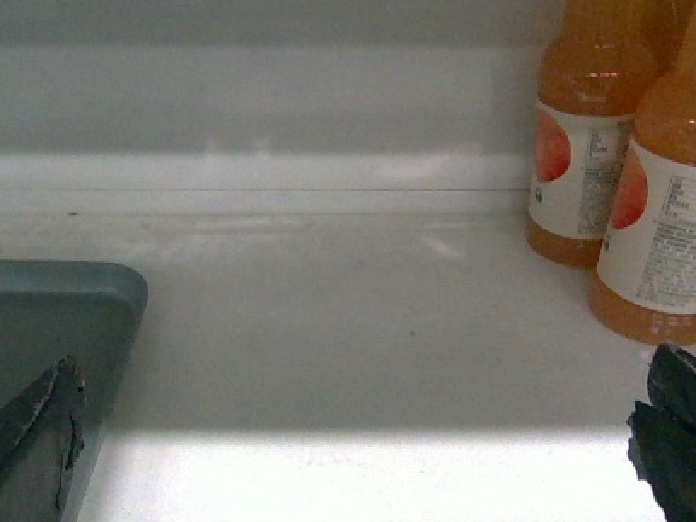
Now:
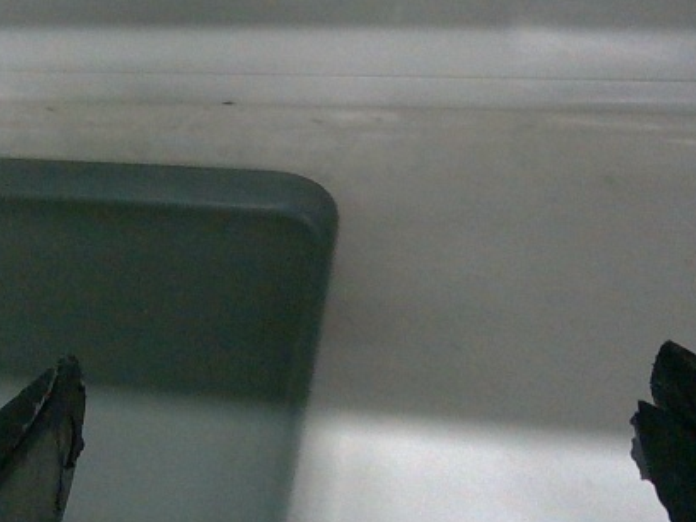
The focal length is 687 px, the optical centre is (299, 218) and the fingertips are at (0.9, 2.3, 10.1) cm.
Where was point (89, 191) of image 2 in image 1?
out of view
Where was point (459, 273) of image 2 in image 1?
[239, 333]
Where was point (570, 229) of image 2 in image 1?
[326, 298]
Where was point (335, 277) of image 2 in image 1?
[142, 339]
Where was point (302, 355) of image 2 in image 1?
[110, 393]
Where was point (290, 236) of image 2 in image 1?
[111, 310]
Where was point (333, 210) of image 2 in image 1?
[145, 291]
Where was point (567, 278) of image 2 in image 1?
[318, 332]
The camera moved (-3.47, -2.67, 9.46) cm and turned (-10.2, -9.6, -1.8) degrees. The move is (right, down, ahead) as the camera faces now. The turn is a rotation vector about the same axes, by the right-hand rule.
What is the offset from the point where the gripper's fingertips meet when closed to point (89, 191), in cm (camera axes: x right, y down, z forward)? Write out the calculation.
Same point in image 1: out of view, so can't triangulate
Estimated depth ≈ 32.9 cm
Right of the camera = (x − centre x) × depth / focal length = (89 − 299) × 32.9 / 687 = -10.1 cm
Down from the camera = (y − centre y) × depth / focal length = (191 − 218) × 32.9 / 687 = -1.3 cm
From the fingertips = (right, down, depth) − fingertips = (-10.1, -1.3, 32.9) − (0.9, 2.3, 10.1) = (-11.0, -3.6, 22.8) cm
Between the fingers? no
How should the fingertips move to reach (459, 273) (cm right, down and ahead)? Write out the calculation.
Same point in image 1: (239, 333)
Lens distortion: small
Corrected for the turn = (239, 333) rotated by (10.2, 9.6, 1.8) degrees = (353, 209)
Parallax in x = 353 − 459 = -106 px
Pixels from centre = 353 − 299 = 54 px
Depth = (focal length × move right − pixels from centre × move ahead) / parallax = (687 × (-3.47) − 54 × 9.46) / (-106) = (-2383.89 − 510.84) / (-106) = -2894.73 / (-106) = 27.3 cm
Right of the camera = (x − centre x) × depth / focal length = (459 − 299) × 27.3 / 687 = 6.4 cm
Down from the camera = (y − centre y) × depth / focal length = (273 − 218) × 27.3 / 687 = 2.2 cm
From the fingertips = (right, down, depth) − fingertips = (6.4, 2.2, 27.3) − (0.9, 2.3, 10.1) = (5.5, -0.1, 17.2) cm
Between the fingers? no
